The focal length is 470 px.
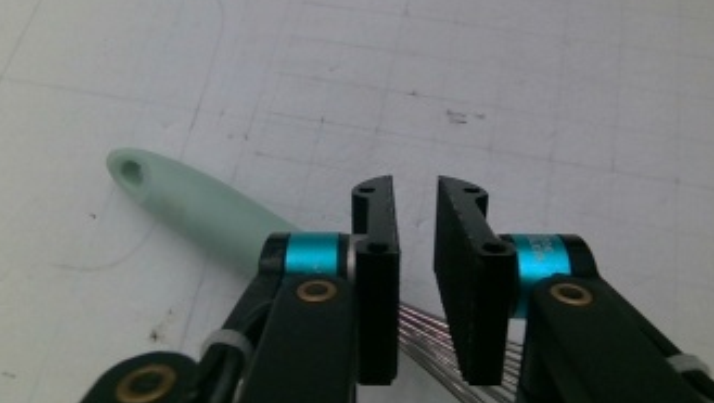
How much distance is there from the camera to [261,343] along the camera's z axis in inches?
2.44

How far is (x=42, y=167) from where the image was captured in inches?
8.09

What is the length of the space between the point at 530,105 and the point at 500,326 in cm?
13.8

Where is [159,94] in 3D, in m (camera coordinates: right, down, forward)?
(-0.088, -0.048, 0.212)

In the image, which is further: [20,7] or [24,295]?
[20,7]

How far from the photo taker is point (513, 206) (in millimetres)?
182

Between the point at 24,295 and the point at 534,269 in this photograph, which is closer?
the point at 534,269

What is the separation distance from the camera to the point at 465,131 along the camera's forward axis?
0.193 m

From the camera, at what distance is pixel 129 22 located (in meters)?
0.226

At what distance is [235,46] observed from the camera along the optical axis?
0.216 metres

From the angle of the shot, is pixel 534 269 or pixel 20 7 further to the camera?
pixel 20 7

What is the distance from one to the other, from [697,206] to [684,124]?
0.115 ft

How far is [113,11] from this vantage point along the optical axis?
0.750 ft

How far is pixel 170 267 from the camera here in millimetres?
187

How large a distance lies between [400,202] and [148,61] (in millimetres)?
134

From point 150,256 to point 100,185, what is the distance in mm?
41

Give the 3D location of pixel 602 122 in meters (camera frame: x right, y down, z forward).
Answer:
(0.101, -0.032, 0.189)

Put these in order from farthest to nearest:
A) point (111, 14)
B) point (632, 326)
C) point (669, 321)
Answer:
point (111, 14) → point (669, 321) → point (632, 326)

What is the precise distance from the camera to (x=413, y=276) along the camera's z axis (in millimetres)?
177

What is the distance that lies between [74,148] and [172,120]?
0.044 m

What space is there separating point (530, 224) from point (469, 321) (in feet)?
0.354

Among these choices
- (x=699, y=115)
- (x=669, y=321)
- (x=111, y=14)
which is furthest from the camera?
(x=111, y=14)

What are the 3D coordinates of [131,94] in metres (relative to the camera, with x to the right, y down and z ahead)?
(-0.101, -0.048, 0.213)
